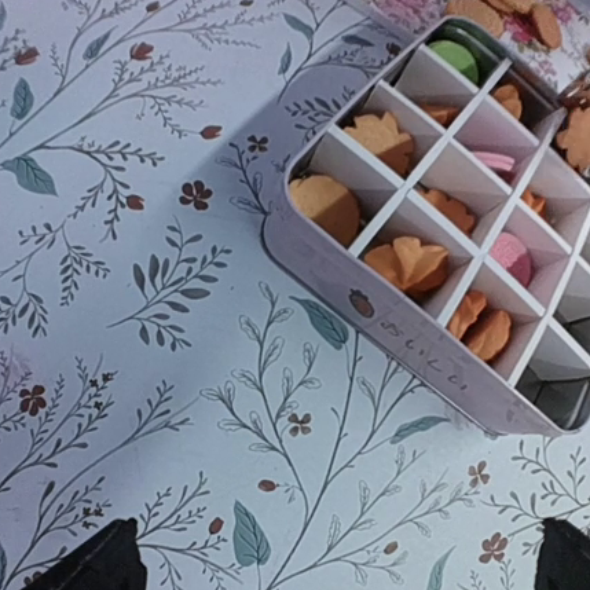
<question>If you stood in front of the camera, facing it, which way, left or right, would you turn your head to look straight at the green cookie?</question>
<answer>left</answer>
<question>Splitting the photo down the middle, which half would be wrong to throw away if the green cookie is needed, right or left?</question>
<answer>right</answer>
